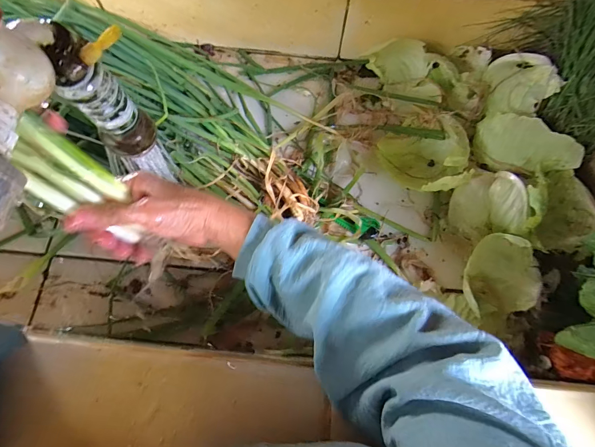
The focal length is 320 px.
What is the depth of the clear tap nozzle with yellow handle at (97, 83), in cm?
20.5
